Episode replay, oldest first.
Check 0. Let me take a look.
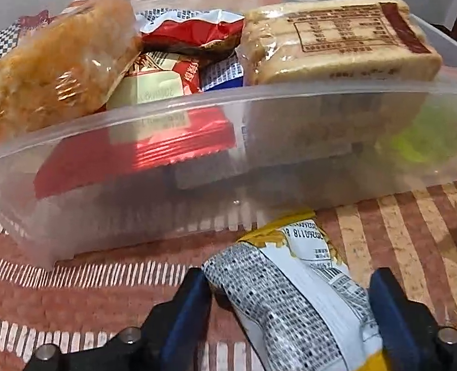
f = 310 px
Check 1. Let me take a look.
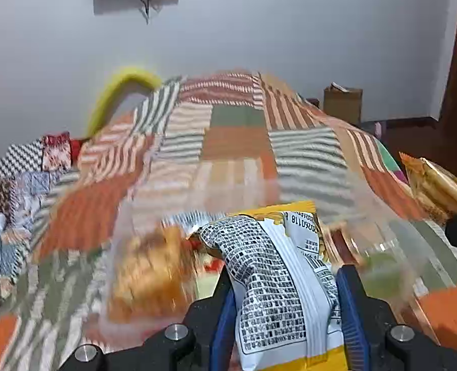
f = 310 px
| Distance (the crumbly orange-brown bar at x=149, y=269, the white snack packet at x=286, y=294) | 11.8 centimeters |
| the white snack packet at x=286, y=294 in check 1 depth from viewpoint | 9.3 centimeters |
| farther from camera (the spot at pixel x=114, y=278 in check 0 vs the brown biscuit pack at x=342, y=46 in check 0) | The spot at pixel x=114, y=278 in check 0 |
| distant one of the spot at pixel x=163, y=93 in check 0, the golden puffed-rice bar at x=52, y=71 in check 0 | The spot at pixel x=163, y=93 in check 0 |
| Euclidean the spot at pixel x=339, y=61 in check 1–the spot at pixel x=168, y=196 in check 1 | 164.0 centimeters |
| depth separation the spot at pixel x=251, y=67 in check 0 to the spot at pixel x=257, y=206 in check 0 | 3.8 centimeters |
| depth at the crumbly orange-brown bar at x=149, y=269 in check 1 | 18.8 centimeters |
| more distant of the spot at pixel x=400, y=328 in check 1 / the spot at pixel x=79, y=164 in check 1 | The spot at pixel x=79, y=164 in check 1 |
